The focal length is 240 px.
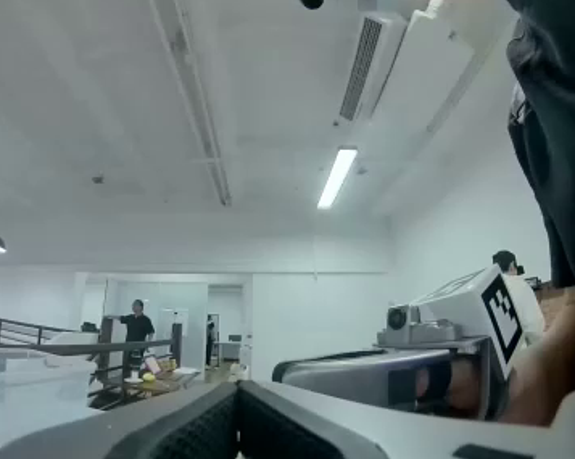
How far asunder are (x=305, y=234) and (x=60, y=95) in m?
4.074

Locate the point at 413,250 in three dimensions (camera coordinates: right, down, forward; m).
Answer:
(2.047, 0.305, 3.903)

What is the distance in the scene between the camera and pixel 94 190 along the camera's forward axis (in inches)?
142.84

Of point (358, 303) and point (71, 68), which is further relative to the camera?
point (358, 303)

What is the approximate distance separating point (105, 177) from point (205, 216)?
1.893 meters

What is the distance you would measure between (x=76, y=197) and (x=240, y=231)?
3.411 meters

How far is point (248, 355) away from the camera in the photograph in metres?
4.426

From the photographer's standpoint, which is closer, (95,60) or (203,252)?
(95,60)

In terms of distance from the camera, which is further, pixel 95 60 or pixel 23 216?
pixel 23 216

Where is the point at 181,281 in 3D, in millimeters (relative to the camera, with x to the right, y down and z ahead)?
(-2581, 1260, 5468)

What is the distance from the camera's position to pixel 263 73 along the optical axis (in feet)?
7.204

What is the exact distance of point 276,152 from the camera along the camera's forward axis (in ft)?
10.826

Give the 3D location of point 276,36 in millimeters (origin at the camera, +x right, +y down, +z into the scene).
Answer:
(-18, -1670, 1858)

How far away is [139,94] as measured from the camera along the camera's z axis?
222.7 cm

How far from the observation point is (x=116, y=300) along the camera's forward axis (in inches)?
197.01

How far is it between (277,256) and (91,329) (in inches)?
195.89

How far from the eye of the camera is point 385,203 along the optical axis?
14.103ft

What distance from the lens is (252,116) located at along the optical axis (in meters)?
2.695

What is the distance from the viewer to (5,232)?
330.9 cm

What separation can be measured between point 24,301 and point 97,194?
10.095 feet

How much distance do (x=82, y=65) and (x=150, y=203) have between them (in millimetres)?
2744
